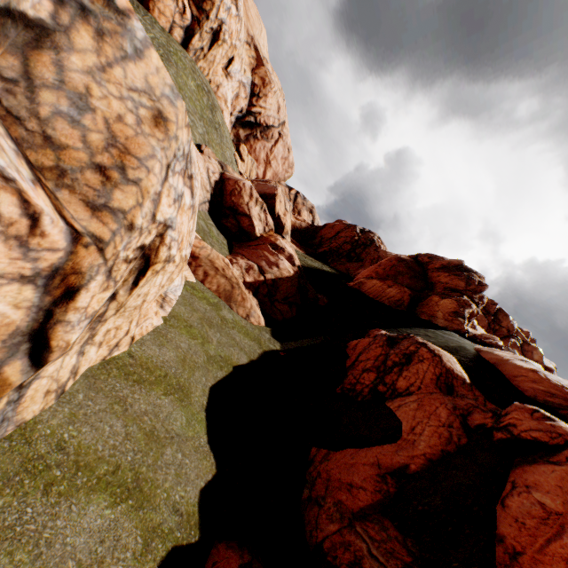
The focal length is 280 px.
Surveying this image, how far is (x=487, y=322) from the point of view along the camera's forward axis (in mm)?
57719

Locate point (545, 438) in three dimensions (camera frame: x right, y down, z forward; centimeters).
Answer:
(838, 496, 910)

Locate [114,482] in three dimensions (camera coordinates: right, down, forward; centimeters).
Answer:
(-370, 434, 621)

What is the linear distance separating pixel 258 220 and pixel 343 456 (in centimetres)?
2064

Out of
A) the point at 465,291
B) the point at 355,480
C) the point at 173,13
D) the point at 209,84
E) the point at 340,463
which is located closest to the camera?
the point at 355,480

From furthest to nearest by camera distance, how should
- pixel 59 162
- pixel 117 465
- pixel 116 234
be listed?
pixel 117 465
pixel 116 234
pixel 59 162

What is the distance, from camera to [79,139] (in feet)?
15.4

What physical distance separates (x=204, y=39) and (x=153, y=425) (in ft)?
162

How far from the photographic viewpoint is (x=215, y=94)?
49.6 meters

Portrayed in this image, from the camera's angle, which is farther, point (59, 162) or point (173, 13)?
point (173, 13)

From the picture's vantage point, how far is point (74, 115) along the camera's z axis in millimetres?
4613

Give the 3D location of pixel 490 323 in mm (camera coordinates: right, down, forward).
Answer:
(42050, 8048, 57875)

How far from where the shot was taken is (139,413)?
7699 mm

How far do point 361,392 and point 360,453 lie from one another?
3038 mm

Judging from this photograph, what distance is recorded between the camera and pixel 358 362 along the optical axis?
14758 mm

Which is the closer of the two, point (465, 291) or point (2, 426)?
point (2, 426)

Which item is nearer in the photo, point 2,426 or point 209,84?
point 2,426

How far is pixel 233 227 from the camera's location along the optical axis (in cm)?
2512

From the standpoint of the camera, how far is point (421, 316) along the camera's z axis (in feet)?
83.4

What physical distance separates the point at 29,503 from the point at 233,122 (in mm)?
67103

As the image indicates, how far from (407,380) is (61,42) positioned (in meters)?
14.8

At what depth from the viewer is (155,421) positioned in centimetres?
789

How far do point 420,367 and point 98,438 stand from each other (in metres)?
12.3
